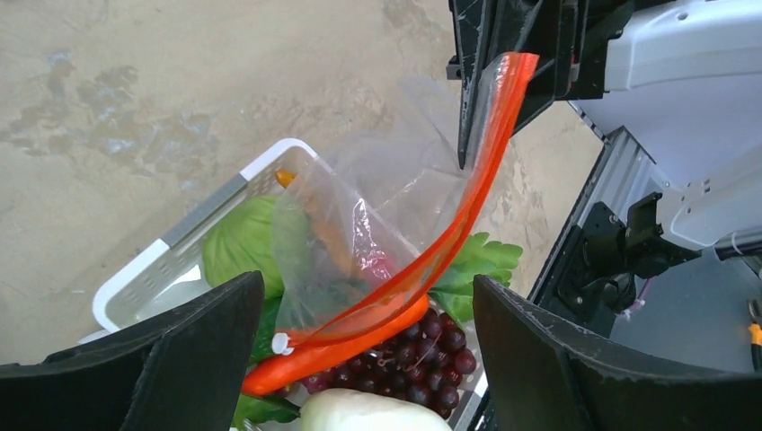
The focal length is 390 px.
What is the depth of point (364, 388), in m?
0.357
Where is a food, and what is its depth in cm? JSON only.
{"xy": [340, 409], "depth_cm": 30.7}
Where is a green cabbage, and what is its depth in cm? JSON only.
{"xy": [239, 238], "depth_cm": 30.8}
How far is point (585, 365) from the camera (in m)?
0.067
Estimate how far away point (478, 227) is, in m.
0.522
